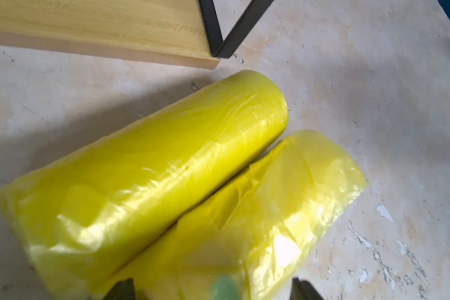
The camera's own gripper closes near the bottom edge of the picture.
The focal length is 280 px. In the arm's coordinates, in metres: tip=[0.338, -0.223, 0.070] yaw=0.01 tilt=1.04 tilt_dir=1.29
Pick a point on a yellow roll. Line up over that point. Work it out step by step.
Yellow roll: at (212, 271)
Going straight down, the gripper lands at: (215, 294)
Error right in the picture ≈ -0.001 m
Error up in the picture ≈ 0.007 m
Picture right, in the arm's axes = (cos(yaw), sin(yaw)) = (cos(0.01), sin(0.01)) = (1.000, 0.010)
Picture up, in the arm's axes = (-sin(yaw), cos(yaw)) = (-0.010, 1.000)
Move = error right · picture right + error up · picture up = -0.001 · (1.000, 0.010) + 0.007 · (-0.010, 1.000) = (-0.001, 0.007) m
Goal = tip + move = (0.338, -0.223) + (-0.001, 0.007) = (0.337, -0.216) m
Length of the move = √((-0.001)² + 0.007²) = 0.007 m
Lined up already (within 0.02 m)? 0.007 < 0.02, so yes
